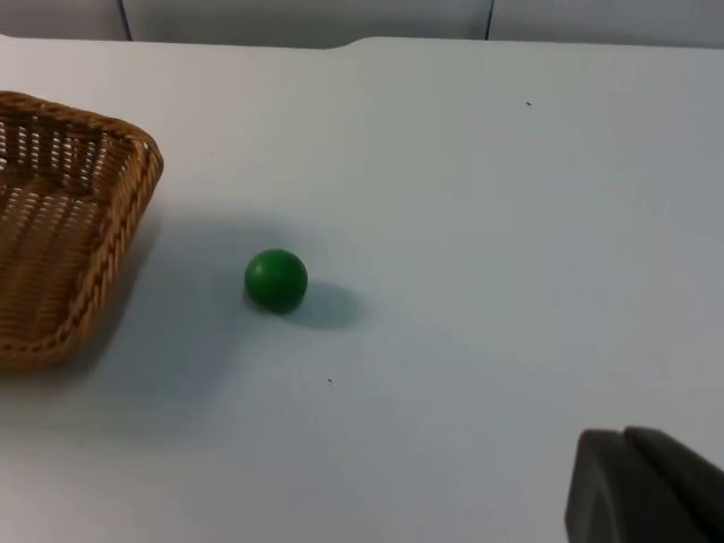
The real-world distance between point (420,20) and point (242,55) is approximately 19.5 cm.
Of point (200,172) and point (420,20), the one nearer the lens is point (200,172).
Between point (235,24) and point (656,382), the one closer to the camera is point (656,382).
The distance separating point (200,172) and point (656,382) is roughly 39.1 cm.
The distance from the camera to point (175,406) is 43.1 cm.
